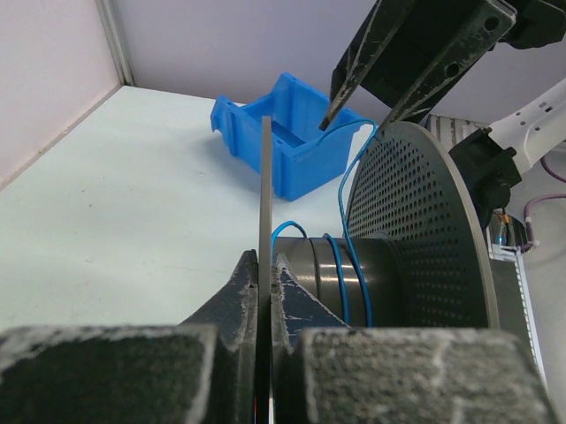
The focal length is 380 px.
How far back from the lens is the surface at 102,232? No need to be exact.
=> 0.57 m
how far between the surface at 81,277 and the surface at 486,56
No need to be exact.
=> 0.78 m
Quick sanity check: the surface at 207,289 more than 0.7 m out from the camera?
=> Nope
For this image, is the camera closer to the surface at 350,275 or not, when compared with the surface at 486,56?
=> Yep
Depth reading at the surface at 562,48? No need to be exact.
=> 0.67 m
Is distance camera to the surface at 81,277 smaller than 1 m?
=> Yep
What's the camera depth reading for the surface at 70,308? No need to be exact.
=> 0.48 m
